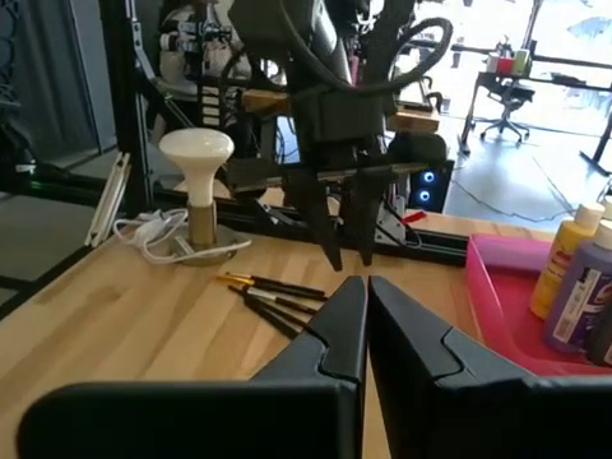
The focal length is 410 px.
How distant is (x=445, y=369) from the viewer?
6.0 cm

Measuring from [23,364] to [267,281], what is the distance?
0.901 feet

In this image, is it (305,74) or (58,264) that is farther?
(58,264)

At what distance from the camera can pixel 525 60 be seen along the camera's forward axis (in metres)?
3.508

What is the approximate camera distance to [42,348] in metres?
0.448

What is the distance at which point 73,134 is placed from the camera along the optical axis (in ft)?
10.488

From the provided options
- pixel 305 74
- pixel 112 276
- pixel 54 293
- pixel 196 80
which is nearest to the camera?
pixel 305 74

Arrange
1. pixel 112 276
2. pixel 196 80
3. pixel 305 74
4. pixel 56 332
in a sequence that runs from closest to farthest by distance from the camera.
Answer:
pixel 305 74 < pixel 56 332 < pixel 112 276 < pixel 196 80

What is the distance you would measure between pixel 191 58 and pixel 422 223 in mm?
1395

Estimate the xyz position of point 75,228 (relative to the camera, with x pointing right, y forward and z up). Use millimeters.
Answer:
(-1256, 2356, 4)

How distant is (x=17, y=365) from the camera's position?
428 millimetres

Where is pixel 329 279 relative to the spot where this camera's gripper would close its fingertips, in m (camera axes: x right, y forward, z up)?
(0.016, 0.477, -0.053)

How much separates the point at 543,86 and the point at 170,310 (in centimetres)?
424.9

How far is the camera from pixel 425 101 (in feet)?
5.647

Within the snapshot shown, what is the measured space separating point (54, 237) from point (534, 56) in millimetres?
4067

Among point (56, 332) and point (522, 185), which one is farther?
point (522, 185)

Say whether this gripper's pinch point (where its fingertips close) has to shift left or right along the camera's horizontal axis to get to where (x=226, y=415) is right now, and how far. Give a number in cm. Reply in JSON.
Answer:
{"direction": "left", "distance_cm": 2.5}

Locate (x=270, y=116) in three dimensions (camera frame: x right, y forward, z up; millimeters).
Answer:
(-139, 1697, 459)

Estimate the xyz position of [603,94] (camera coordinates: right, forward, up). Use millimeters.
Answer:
(2757, 3602, 1246)

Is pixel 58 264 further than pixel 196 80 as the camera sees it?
No

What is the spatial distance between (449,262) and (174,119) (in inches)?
18.54

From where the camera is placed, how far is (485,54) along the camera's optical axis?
12.154ft

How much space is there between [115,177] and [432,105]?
1.372 m

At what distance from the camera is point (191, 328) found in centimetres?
48.7

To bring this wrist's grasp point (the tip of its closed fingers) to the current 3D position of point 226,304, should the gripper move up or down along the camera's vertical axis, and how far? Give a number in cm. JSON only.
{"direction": "down", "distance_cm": 7.5}

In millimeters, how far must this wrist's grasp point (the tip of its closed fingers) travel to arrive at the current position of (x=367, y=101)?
220

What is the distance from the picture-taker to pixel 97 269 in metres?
0.573
